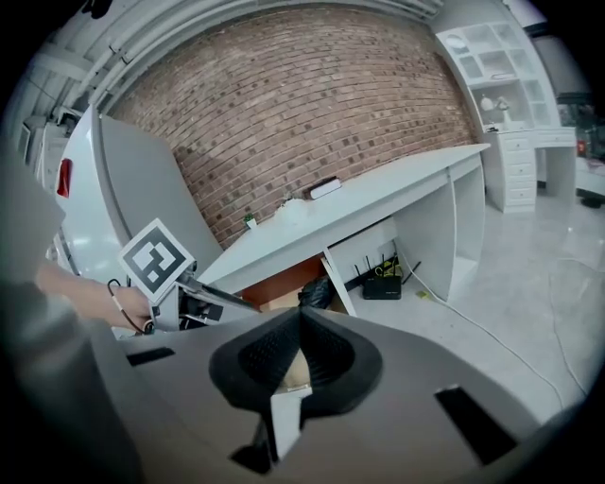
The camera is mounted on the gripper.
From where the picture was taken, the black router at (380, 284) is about 35.0 inches away.
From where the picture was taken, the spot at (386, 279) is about 35.1 inches away.
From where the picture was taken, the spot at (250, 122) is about 26.5 inches away.
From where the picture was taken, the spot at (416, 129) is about 30.6 inches away.
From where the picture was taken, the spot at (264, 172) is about 30.4 inches away.
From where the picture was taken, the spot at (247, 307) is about 7.0 inches away.
